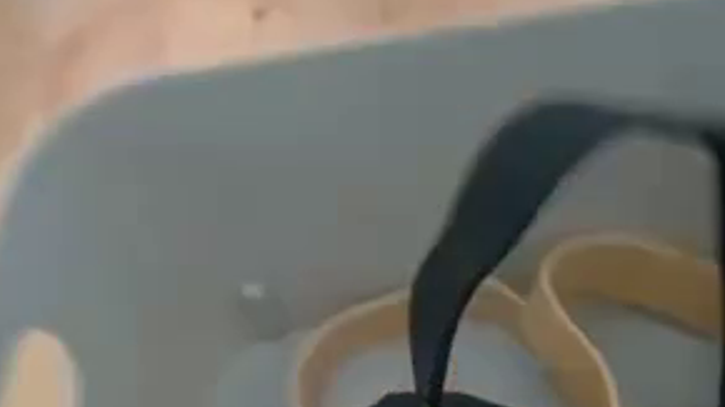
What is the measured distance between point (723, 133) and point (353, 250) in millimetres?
76

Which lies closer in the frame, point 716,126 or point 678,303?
point 716,126

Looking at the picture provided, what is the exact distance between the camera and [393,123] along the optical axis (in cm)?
15.1

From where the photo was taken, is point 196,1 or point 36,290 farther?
point 196,1

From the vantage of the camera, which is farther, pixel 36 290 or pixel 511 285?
pixel 511 285

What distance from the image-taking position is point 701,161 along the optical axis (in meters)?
0.16

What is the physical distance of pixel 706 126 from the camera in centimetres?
14.9

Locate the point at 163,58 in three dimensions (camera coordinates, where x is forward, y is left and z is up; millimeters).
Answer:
(284, 69, 50)

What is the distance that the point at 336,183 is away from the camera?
6.31 inches

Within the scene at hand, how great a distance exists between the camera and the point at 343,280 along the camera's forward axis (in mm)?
181

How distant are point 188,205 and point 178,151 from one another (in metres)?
0.01

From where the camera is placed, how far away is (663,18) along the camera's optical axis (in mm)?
136

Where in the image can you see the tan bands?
(636, 335)

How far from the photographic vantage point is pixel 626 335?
0.18m

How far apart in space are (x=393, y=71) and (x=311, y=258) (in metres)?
0.05

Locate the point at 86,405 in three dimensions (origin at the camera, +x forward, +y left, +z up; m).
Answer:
(0.146, 0.051, -0.038)

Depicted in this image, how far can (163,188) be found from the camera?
0.506ft

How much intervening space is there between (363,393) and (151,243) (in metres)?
0.06
